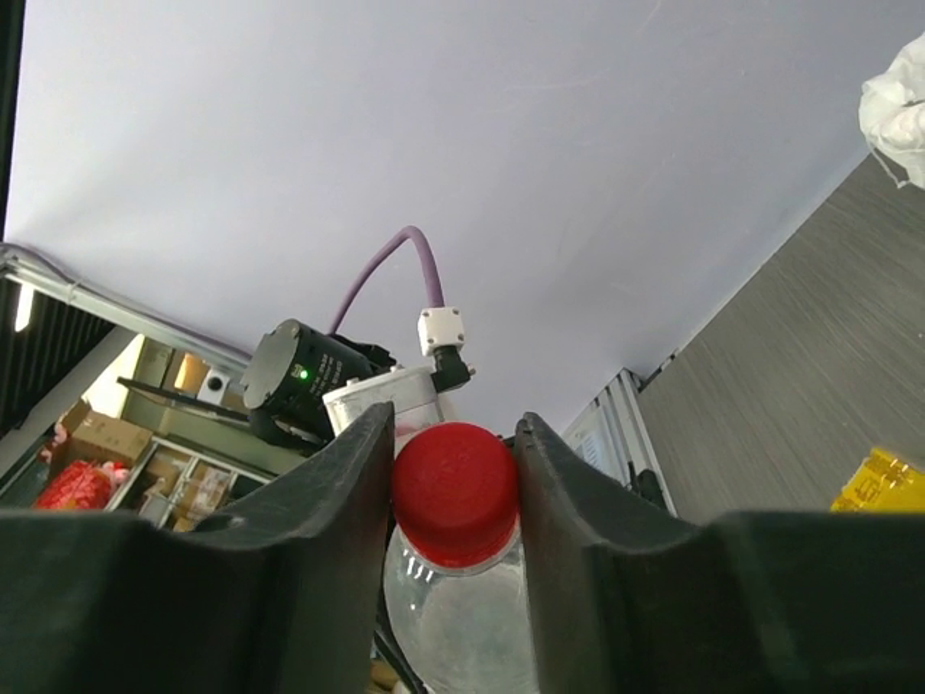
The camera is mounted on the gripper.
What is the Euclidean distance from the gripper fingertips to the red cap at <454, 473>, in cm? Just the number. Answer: 1.8
